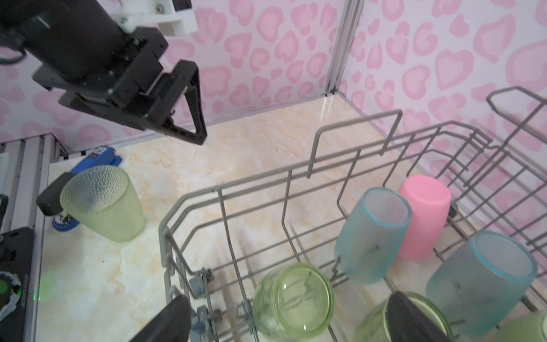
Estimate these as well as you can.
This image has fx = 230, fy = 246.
Checking: how far is the spot at (270, 40) from my camera right now?
(A) 91.8 centimeters
(B) 58.4 centimeters
Answer:
(B) 58.4 centimeters
At what distance from the camera does the spot at (117, 67) appear?
(A) 32.5 centimeters
(B) 58.8 centimeters
(C) 18.0 centimeters
(D) 9.9 centimeters
Answer:
(C) 18.0 centimeters
From the viewpoint of this shot, is the spot at (170, 333) under 5 centimeters away?
(A) No
(B) Yes
Answer:
(A) No
How far back from the lens is the spot at (379, 308)?
(A) 15.7 centimeters
(B) 22.8 centimeters
Answer:
(B) 22.8 centimeters
I want to know how far the spot at (399, 103) is from the camera.
(A) 28.7 centimeters
(B) 216.2 centimeters
(C) 110.3 centimeters
(D) 56.3 centimeters
Answer:
(D) 56.3 centimeters
Check whether the distance from the camera to the spot at (428, 113) is below 30 centimeters.
(A) No
(B) Yes
Answer:
(A) No
Estimate how far from the lens the spot at (56, 327) is.
(A) 29.8 centimeters
(B) 18.7 centimeters
Answer:
(A) 29.8 centimeters
